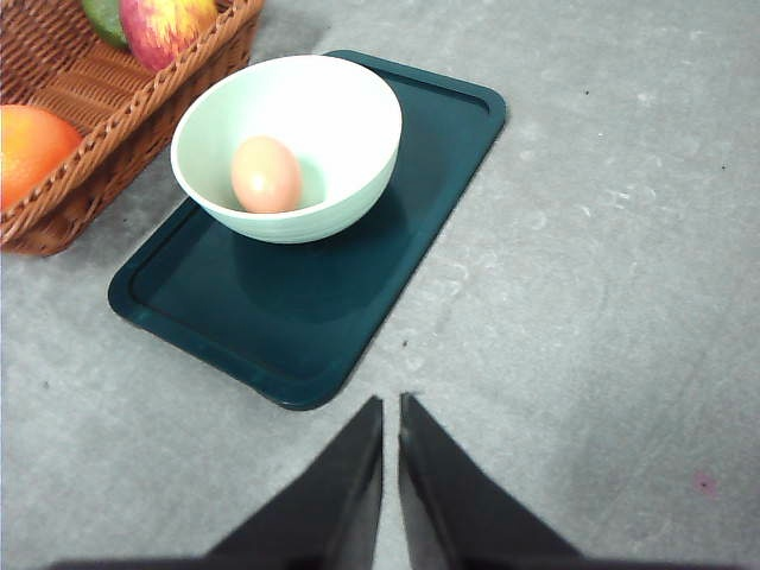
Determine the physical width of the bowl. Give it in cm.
12.3 cm
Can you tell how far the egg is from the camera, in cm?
31.4 cm
